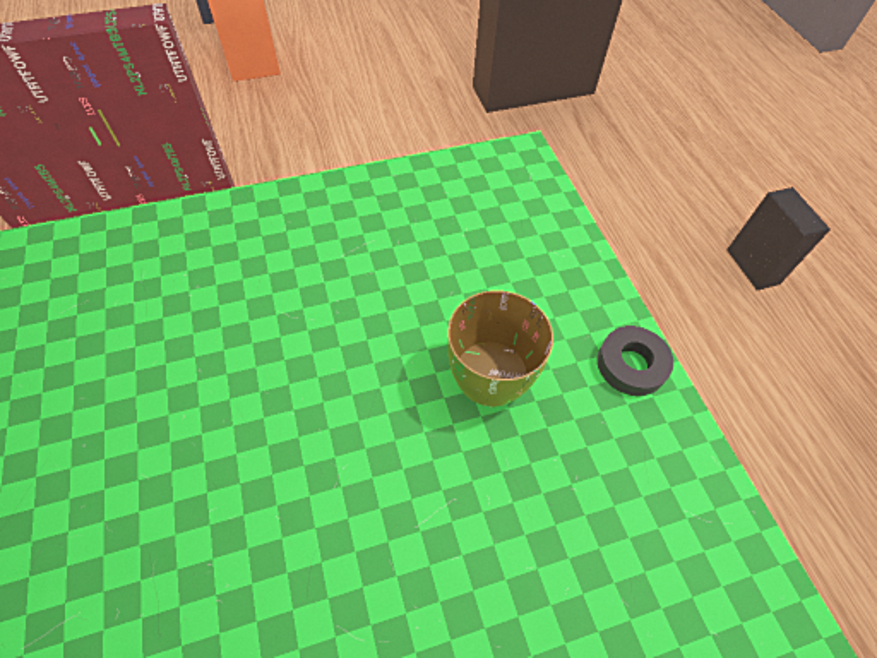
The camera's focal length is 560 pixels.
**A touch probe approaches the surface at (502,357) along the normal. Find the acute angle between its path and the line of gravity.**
roughly 1°

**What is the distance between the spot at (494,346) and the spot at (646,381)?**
roughly 15.0 cm

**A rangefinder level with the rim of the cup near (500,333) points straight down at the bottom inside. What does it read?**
roughly 7.3 cm

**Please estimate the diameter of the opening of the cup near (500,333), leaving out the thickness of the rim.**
roughly 8.9 cm

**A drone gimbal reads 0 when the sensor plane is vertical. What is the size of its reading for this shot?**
roughly 58°

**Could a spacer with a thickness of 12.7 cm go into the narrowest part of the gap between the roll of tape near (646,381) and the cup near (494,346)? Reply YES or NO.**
NO

